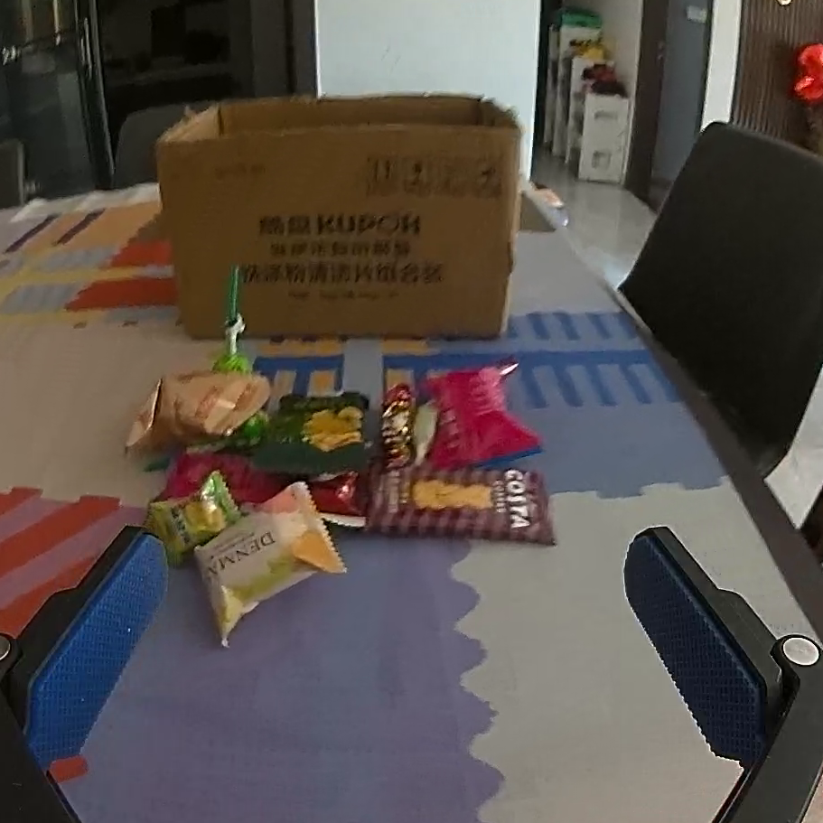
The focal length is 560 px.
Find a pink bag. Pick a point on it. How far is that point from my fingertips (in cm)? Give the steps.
Where the fingertips would meet: pixel (401, 518), depth ≈ 12.9 cm
Pink bag: pixel (475, 425), depth ≈ 28.7 cm
Forward = object depth − fingertip depth = 28.7 − 12.9 = 15.8 cm
Right of the fingertips ≈ 4.0 cm
Down from the fingertips ≈ -0.5 cm
Distance = √(forward² + right² + down²) = √(15.8² + 4.0² + (-0.5)²) = 16.3 cm
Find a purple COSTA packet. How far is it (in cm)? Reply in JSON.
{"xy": [462, 507], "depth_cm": 25.4}
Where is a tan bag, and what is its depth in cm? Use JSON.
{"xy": [200, 412], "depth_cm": 26.5}
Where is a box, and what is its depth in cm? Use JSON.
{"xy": [344, 222], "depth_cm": 33.9}
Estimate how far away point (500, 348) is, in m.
0.385
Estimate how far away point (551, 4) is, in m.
3.974
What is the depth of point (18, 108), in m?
1.462
